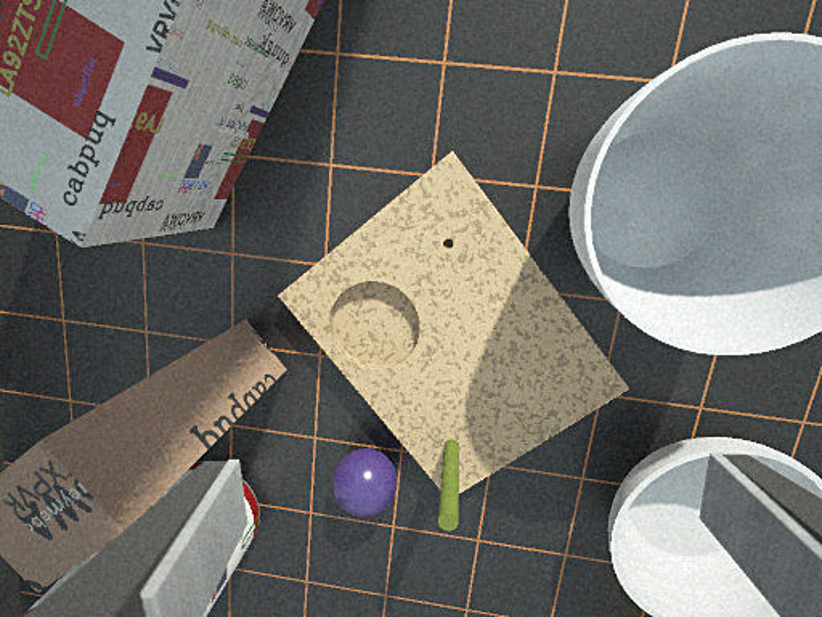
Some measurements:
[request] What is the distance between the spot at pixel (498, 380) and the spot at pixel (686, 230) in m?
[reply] 0.093 m.
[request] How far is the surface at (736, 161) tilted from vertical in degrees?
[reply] 22°.
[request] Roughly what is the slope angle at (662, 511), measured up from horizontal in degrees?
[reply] 0°.
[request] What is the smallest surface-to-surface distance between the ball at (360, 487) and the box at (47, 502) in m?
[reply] 0.046 m.
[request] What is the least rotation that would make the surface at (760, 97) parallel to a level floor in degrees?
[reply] 79°.
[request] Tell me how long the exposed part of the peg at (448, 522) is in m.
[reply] 0.049 m.
